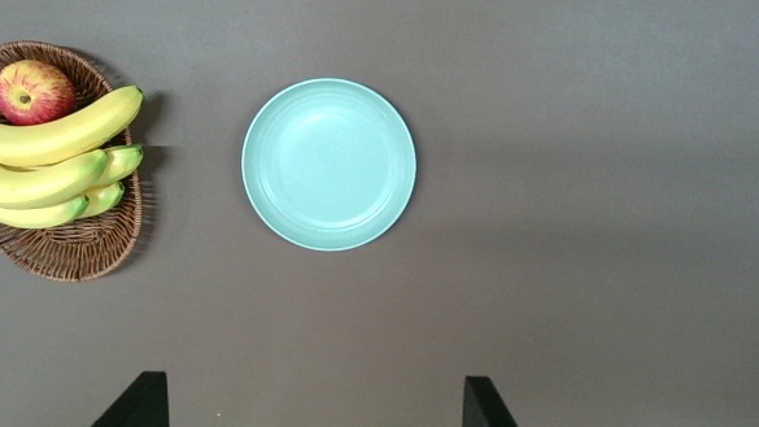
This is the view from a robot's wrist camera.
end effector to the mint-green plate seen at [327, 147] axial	0.437 m
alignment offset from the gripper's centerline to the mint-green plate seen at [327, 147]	left 0.014 m; up 0.103 m
